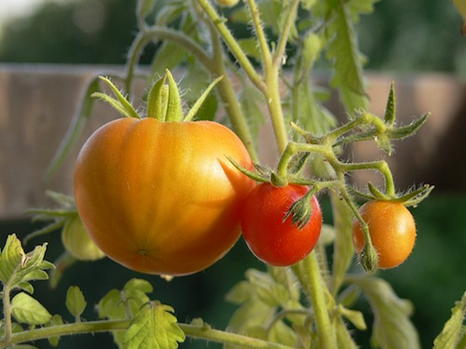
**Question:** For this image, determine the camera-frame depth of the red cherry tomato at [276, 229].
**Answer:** That's 36.3 cm.

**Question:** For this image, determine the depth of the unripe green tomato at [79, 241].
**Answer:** That's 45.7 cm.

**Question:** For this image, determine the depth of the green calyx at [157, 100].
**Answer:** That's 38.2 cm.

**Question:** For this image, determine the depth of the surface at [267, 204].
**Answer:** That's 35.9 cm.

